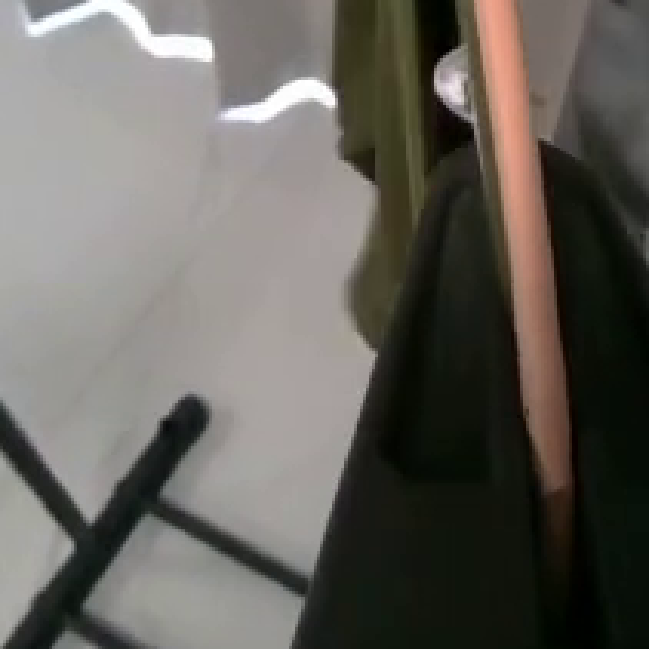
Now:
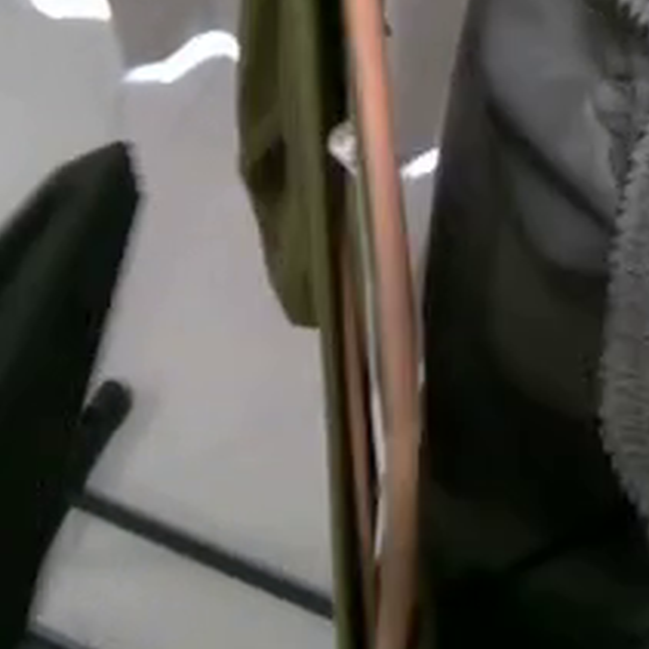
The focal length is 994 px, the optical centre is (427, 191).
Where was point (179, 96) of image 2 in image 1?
[271, 136]
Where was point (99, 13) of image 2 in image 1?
[202, 55]
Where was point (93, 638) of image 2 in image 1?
[161, 640]
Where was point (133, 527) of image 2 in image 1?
[205, 537]
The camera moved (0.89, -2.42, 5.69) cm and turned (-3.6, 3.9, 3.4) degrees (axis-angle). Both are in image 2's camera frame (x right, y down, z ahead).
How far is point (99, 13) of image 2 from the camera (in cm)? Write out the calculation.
In image 1: (202, 55)
Lens distortion: small
With the camera's turn undone = (202, 55) rotated by (3.6, -3.9, -3.4) degrees = (117, 4)
Disparity in x = 117 − 99 = 18 px
Pixels from centre = 117 − 427 = -310 px
Depth = (focal length × move right − pixels from centre × move ahead) ÷ disparity = (994 × 0.89 − (-310) × 5.69) ÷ 18 = (884.66 − (-1763.9)) ÷ 18 = 2648.56 ÷ 18 = 147.1 cm
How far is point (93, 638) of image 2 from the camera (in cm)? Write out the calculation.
In image 1: (161, 640)
Lens distortion: too large to triangulate
Depth ≈ 100.2 cm
